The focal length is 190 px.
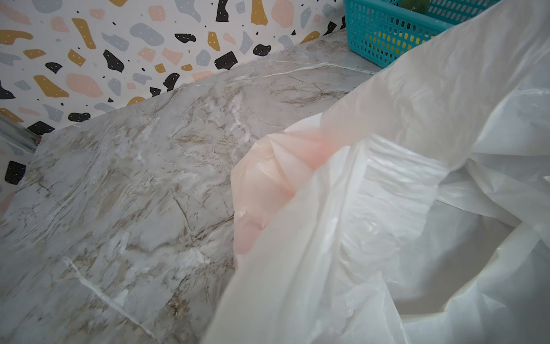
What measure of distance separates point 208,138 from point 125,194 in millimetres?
171

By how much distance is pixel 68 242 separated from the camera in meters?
0.304

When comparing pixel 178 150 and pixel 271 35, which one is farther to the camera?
pixel 271 35

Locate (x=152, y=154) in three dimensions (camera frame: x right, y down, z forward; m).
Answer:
(-0.230, -0.048, 0.375)

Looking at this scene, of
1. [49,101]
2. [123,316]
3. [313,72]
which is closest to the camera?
[123,316]

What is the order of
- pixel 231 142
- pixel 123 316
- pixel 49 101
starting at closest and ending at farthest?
pixel 123 316 < pixel 231 142 < pixel 49 101

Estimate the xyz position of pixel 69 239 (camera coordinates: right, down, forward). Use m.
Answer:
(-0.322, 0.086, 0.307)

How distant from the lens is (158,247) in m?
0.276

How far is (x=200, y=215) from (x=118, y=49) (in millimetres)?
412

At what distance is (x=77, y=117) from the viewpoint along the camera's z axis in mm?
492

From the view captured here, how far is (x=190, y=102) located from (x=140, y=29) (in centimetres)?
16.6

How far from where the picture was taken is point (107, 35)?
0.401 m

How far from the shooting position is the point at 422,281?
20.3 centimetres

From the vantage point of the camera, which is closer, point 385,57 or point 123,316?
point 123,316

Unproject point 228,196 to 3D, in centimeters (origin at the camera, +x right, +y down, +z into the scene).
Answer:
(-6.6, 2.2, 29.8)

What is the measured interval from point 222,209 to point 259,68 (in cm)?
34.8

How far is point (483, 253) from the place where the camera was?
20.5 cm

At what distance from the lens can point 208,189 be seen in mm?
313

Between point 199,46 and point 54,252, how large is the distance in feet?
1.542

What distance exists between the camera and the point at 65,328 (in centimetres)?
24.1

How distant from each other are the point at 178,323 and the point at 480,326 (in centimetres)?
30.0

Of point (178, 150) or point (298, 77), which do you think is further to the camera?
point (298, 77)

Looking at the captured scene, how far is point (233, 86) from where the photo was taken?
0.447 metres
